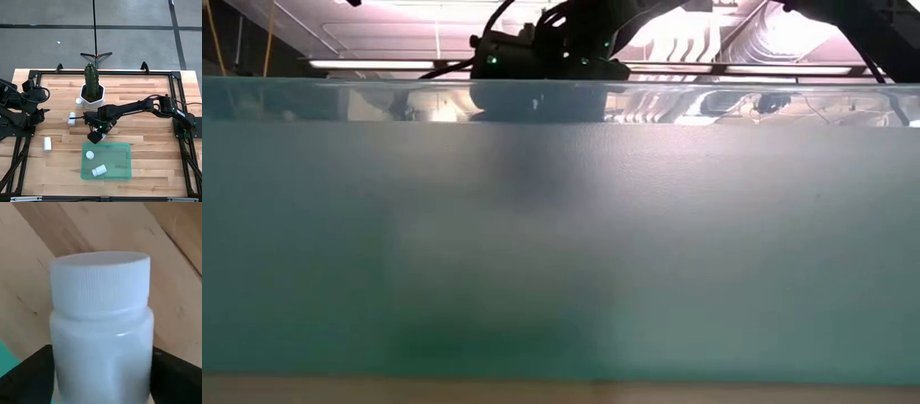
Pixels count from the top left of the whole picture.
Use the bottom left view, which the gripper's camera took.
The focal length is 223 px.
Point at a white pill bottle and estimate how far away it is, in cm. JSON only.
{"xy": [102, 349], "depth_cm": 7.8}
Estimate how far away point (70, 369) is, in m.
0.086
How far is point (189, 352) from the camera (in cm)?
10.1
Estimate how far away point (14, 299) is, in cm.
12.1
